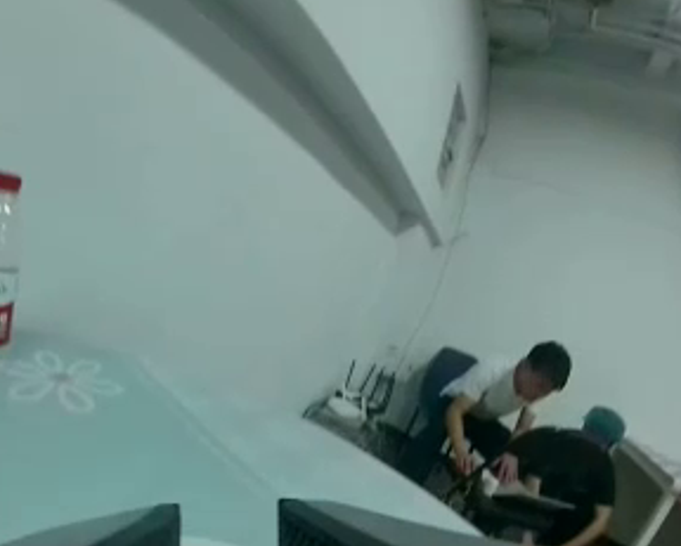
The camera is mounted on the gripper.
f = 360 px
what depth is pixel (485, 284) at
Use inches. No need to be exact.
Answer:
102 inches
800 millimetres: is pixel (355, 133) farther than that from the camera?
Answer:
yep
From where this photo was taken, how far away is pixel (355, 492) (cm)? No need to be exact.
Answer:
38 centimetres
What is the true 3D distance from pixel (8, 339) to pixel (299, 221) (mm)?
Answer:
977 millimetres
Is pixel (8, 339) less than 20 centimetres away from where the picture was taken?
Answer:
nope
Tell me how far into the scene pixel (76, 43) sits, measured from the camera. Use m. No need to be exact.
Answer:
0.44 metres
